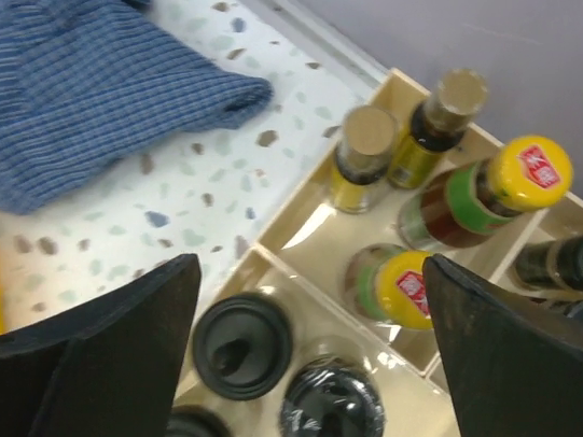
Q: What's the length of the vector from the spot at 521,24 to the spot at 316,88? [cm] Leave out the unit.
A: 17.9
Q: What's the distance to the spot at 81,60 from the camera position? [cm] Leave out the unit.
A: 32.6
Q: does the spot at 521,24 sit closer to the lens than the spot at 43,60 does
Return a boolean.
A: True
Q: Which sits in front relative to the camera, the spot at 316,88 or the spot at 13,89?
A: spot at 13,89
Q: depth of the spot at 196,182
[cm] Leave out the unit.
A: 39.0
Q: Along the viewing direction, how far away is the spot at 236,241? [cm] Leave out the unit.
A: 37.9
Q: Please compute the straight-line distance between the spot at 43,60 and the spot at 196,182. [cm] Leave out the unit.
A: 14.7
